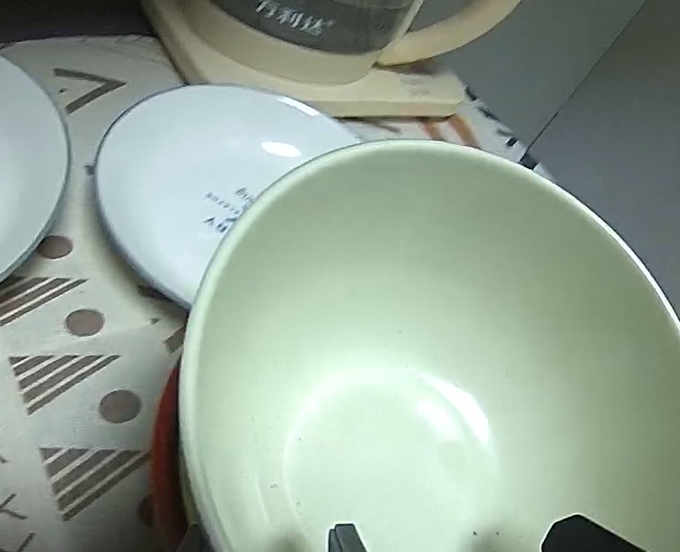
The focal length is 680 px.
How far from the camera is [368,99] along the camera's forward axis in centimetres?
45.8

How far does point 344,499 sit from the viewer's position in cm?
18.8

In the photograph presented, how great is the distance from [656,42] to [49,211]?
998 millimetres

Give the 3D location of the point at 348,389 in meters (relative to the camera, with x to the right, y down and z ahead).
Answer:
(0.003, 0.035, 0.205)

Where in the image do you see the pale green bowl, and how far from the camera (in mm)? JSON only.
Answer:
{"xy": [449, 391], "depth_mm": 218}

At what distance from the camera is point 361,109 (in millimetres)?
461

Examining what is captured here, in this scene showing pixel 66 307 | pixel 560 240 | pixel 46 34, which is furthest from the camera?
pixel 46 34

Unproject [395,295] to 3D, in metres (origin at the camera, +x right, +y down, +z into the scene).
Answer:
(0.017, 0.006, 0.207)

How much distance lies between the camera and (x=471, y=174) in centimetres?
19.0

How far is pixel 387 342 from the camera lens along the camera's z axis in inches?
8.33

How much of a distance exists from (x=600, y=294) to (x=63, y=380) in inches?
8.40

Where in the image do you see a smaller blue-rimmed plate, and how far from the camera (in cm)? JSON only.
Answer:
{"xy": [196, 174], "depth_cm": 36.6}

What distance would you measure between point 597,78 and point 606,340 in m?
0.996

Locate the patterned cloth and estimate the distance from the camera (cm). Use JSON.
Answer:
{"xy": [69, 391], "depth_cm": 26.5}

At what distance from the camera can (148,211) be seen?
0.336 m

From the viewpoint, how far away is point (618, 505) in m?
0.190

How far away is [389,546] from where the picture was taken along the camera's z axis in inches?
7.40

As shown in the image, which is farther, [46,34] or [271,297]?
[46,34]

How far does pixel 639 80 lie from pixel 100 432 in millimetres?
1023

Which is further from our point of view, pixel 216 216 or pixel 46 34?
pixel 46 34
